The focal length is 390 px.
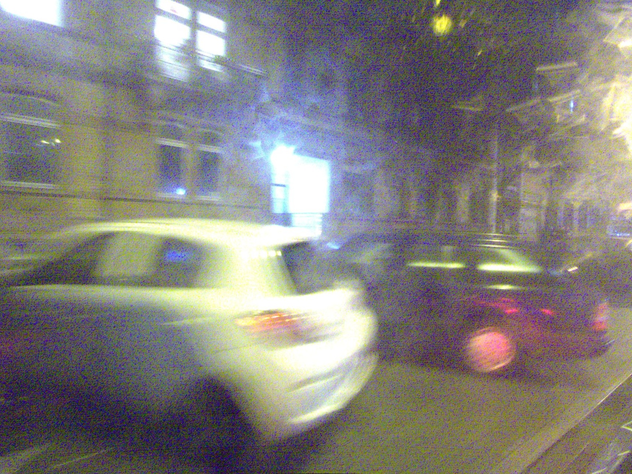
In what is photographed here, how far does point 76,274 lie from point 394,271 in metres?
3.05

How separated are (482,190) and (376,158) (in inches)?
405

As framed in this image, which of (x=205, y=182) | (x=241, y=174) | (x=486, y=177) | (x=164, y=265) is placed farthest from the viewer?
(x=486, y=177)

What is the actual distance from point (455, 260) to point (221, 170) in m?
9.41

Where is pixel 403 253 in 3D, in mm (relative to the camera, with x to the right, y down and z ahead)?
(1034, 188, 4599)

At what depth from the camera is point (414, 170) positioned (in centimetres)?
1811

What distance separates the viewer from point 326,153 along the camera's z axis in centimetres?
1491

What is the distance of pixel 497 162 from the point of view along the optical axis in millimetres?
23485

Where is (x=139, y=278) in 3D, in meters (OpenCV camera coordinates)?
(-1.23, 0.28, 2.76)

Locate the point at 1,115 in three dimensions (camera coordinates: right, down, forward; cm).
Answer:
(-714, -266, 895)

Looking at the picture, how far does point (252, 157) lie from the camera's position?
41.7 ft

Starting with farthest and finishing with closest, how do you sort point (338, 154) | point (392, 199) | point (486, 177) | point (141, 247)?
1. point (486, 177)
2. point (392, 199)
3. point (338, 154)
4. point (141, 247)

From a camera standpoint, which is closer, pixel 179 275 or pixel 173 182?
pixel 179 275

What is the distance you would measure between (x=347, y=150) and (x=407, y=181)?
4.04 m

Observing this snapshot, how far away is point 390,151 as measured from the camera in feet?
54.9

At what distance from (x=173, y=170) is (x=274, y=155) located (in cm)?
460

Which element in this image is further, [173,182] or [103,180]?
[173,182]

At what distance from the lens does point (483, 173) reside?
73.5ft

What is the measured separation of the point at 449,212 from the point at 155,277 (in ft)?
64.3

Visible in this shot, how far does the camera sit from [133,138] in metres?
10.4

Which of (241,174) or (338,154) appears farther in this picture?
(338,154)

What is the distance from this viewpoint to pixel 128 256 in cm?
281

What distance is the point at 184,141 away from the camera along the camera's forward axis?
1151 cm
